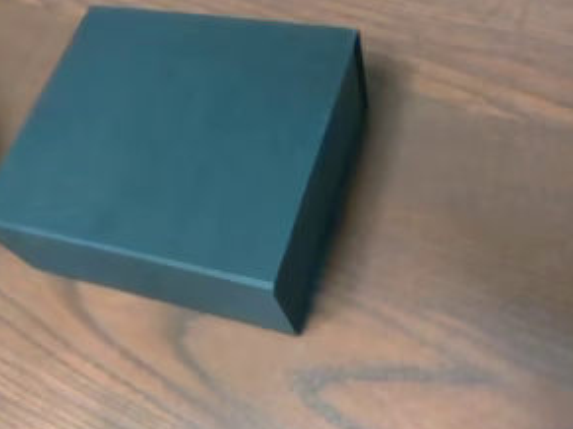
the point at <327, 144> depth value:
15in
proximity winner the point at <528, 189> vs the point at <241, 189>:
the point at <241, 189>
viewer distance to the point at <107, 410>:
16in
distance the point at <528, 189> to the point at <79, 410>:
13in
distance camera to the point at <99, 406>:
16in
